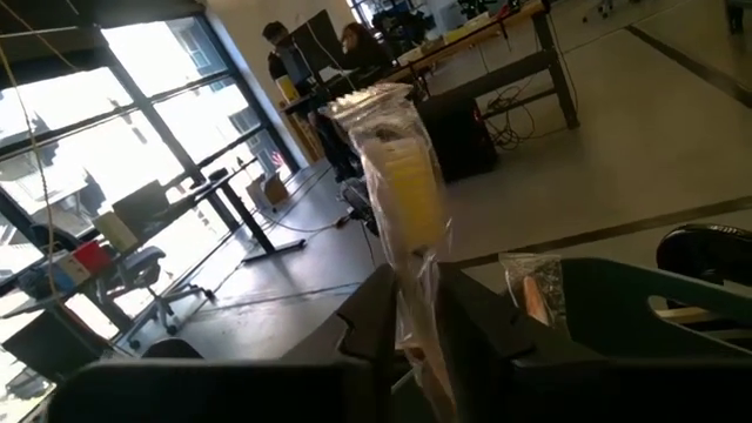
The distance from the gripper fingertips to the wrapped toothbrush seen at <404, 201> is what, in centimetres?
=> approx. 2 centimetres
